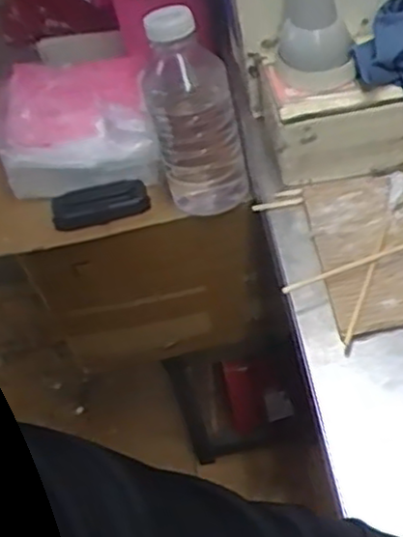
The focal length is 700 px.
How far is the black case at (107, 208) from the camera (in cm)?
80.6
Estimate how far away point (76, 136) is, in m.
0.800
